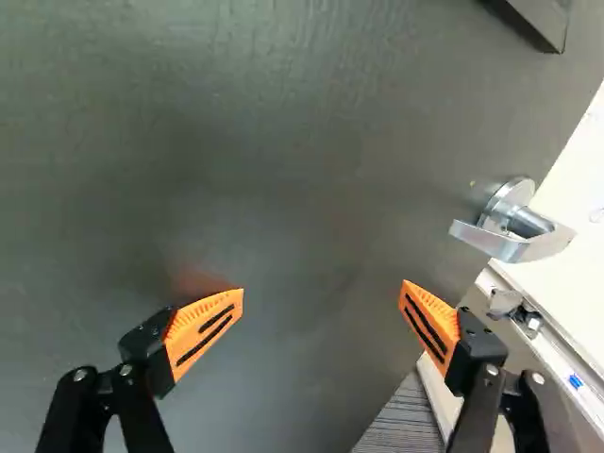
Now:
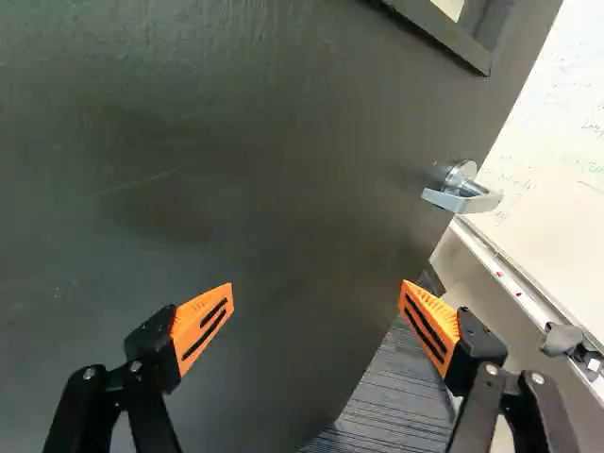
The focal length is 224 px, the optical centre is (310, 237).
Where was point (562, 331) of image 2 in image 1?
[507, 297]
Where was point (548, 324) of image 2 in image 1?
[492, 289]
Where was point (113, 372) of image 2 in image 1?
on the gripper
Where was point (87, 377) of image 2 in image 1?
on the gripper
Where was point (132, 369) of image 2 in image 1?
on the gripper
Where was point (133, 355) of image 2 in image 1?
on the gripper
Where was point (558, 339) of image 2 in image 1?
[503, 304]
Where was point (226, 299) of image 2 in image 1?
moved
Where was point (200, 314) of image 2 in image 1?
moved
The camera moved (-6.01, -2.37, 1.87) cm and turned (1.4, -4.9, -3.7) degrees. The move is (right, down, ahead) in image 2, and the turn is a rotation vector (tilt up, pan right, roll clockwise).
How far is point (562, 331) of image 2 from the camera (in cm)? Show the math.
Same point in image 1: (507, 297)
Lens distortion: too large to triangulate
Depth ≈ 55.9 cm
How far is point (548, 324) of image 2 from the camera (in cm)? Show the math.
Same point in image 1: (492, 289)
Lens distortion: too large to triangulate
Depth ≈ 59.7 cm
